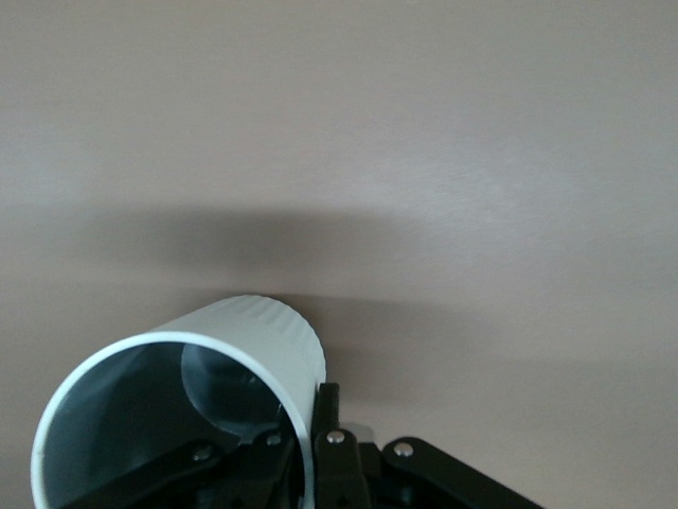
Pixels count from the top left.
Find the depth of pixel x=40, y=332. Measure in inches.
The estimated depth of pixel x=40, y=332 from the camera is 8.3 inches.

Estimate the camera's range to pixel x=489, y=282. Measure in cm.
The depth of pixel x=489, y=282 is 20.0 centimeters.

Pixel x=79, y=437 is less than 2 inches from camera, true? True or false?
false

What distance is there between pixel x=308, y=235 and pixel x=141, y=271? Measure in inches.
The distance of pixel x=308, y=235 from pixel x=141, y=271 is about 3.4 inches.

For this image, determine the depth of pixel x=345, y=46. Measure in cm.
The depth of pixel x=345, y=46 is 19.0 centimeters.

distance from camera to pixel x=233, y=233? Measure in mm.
The camera sees pixel x=233, y=233 at a depth of 203 millimeters.

